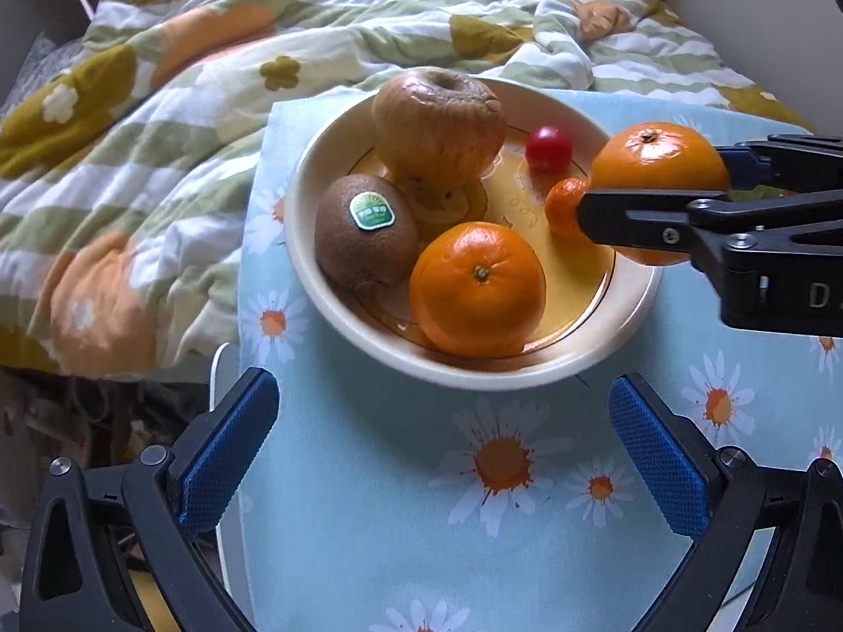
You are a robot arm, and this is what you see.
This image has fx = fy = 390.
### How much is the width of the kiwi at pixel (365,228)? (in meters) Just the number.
0.047

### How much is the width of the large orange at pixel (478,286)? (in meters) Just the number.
0.055

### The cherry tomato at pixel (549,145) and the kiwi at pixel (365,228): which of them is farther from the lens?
cherry tomato

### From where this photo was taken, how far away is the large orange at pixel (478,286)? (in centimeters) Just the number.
14.8

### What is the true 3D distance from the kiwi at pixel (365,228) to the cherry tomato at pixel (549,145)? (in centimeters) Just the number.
12.4

